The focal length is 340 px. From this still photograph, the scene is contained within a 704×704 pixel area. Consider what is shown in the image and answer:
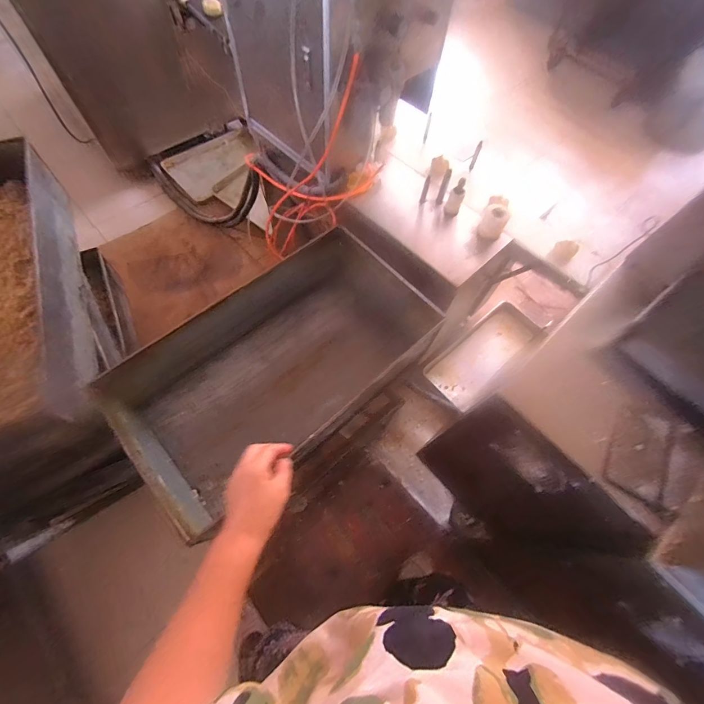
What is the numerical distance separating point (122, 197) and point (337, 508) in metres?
2.277

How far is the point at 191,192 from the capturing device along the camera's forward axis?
2306 mm

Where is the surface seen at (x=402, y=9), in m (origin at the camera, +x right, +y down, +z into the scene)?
(0.122, -0.831, 0.834)

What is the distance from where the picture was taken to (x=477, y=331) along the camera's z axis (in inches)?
69.46

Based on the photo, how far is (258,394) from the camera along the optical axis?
3.555 ft

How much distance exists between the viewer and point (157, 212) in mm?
2288

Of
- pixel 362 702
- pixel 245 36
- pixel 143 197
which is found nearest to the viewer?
pixel 362 702

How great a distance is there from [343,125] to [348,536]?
130.5cm

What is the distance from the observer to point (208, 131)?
228.1 cm

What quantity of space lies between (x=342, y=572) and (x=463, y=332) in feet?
3.869

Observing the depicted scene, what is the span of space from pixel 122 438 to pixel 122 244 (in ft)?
5.984

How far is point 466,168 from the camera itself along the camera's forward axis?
120.2cm

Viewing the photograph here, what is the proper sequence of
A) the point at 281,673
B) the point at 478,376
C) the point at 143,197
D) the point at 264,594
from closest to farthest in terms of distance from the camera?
the point at 281,673, the point at 264,594, the point at 478,376, the point at 143,197

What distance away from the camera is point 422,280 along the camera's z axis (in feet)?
3.258

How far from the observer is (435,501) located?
54.47 inches

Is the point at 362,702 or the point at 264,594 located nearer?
the point at 362,702

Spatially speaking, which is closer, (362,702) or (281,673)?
(362,702)

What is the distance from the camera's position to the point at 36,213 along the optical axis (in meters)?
0.931

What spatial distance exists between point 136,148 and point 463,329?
2.197 m

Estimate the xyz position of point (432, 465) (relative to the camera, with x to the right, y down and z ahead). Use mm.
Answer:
(258, 366, 1105)

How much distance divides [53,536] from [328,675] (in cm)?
59.3

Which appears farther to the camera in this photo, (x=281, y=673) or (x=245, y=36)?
(x=245, y=36)

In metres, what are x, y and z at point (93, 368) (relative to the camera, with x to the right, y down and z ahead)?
(-0.722, 0.046, 0.958)
